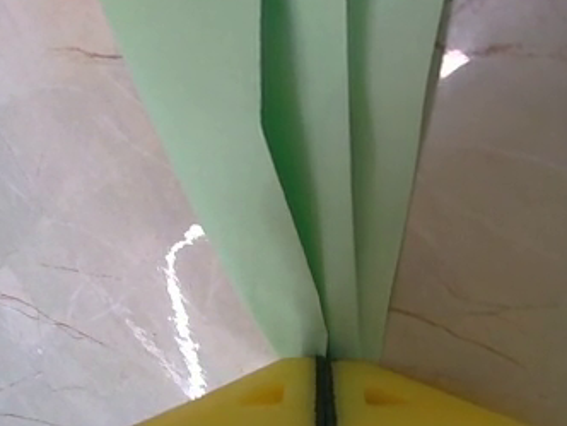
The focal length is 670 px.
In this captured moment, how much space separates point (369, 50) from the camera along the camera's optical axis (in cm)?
6.3

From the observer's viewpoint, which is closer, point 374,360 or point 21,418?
point 374,360

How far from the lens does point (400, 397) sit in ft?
0.260

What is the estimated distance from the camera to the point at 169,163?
3.60 inches

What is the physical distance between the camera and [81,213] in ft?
0.368

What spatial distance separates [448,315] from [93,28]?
5.7 centimetres

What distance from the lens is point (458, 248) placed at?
0.071 metres

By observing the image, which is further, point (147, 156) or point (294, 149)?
point (147, 156)

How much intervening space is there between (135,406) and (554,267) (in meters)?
0.099

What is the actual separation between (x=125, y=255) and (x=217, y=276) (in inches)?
0.79

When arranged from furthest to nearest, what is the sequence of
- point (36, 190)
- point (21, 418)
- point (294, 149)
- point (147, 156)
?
point (21, 418) > point (36, 190) > point (147, 156) > point (294, 149)

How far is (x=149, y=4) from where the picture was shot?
75mm

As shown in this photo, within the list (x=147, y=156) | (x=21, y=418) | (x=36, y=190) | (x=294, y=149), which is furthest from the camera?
(x=21, y=418)

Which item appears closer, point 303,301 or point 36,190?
point 303,301

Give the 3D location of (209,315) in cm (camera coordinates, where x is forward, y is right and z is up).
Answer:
(10.6, -1.1, -1.5)

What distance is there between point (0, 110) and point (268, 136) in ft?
0.186

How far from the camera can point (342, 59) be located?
0.064 meters

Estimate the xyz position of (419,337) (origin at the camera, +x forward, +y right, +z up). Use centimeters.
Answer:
(8.2, 1.6, -1.5)

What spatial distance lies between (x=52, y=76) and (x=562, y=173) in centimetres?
7.1

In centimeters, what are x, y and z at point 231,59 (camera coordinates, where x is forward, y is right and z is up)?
(7.2, -0.6, 1.7)

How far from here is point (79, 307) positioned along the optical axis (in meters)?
0.131

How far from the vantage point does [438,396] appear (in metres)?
0.079
